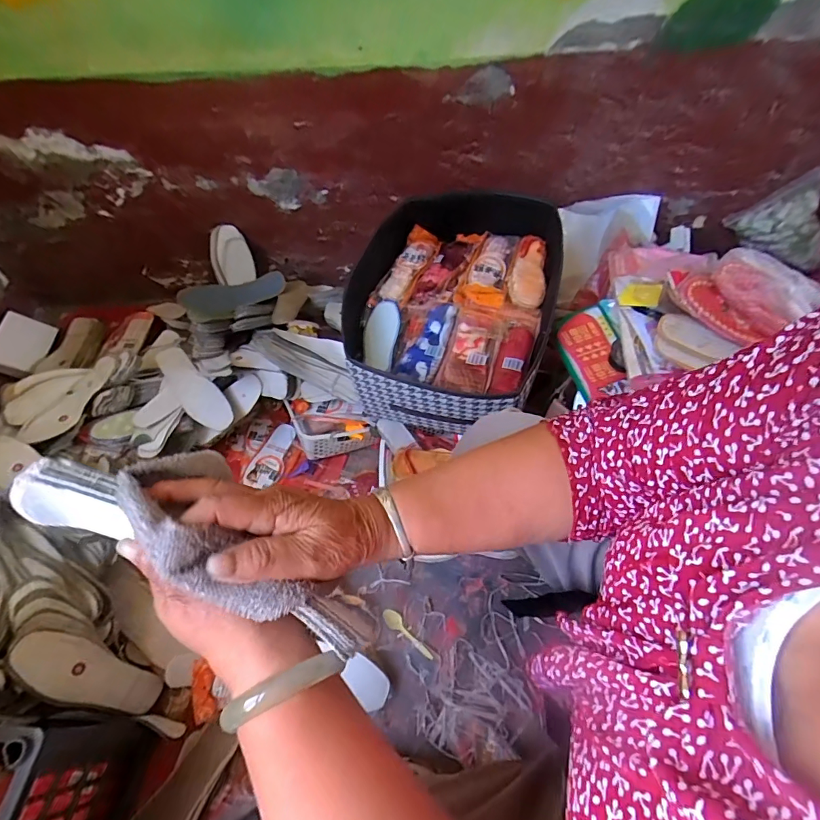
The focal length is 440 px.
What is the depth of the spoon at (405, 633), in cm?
74.5
